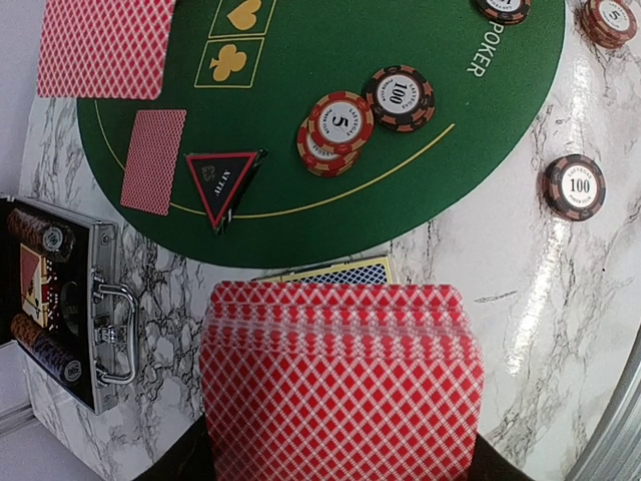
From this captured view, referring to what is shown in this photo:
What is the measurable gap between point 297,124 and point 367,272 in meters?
0.11

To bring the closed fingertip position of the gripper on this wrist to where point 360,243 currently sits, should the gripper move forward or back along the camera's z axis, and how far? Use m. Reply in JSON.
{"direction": "forward", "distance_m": 0.120}

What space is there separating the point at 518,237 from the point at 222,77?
0.24 meters

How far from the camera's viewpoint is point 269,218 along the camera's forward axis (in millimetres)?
229

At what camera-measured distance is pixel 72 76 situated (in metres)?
0.08

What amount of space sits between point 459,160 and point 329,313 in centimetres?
16.0

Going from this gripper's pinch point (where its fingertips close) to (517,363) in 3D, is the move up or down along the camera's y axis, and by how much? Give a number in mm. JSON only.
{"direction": "down", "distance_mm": 24}

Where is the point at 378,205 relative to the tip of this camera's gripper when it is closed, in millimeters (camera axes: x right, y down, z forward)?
(31, -79, 115)

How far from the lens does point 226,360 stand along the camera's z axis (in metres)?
0.07

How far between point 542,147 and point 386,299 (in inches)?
7.03

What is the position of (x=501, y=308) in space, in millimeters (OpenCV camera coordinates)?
(111, 39, 193)

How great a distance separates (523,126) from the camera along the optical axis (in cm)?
17.8

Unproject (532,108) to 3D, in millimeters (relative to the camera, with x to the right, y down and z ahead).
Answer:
(130, -88, 175)

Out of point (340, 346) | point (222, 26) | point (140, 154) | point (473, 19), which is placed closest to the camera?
point (340, 346)

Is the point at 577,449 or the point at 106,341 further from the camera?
the point at 106,341

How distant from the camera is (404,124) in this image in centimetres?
19.1

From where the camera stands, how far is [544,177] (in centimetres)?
17.7

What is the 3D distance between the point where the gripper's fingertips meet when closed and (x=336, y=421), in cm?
3.5

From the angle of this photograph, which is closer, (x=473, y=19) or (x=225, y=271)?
(x=473, y=19)

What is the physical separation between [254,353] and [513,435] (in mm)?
230

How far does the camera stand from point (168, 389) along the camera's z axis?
275 mm

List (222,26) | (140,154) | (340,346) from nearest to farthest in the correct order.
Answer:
(340,346) < (222,26) < (140,154)

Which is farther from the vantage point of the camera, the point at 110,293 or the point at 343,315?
the point at 110,293

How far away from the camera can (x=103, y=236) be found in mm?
260

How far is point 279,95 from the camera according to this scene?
0.723 ft

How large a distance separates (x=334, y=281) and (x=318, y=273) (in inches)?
0.41

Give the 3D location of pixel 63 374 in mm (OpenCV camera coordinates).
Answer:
(-288, 139, 275)
